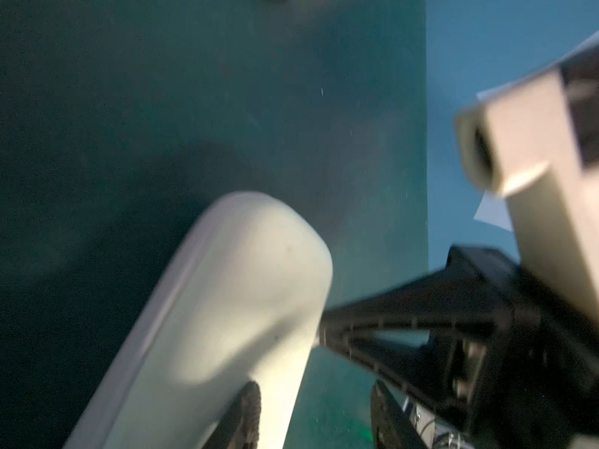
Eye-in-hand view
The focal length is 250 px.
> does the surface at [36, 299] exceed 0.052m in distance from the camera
yes
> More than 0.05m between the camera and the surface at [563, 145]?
yes
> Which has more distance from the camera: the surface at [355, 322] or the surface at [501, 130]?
the surface at [355, 322]
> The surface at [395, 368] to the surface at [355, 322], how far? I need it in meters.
approx. 0.029m
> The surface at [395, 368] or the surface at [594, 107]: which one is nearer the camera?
the surface at [594, 107]
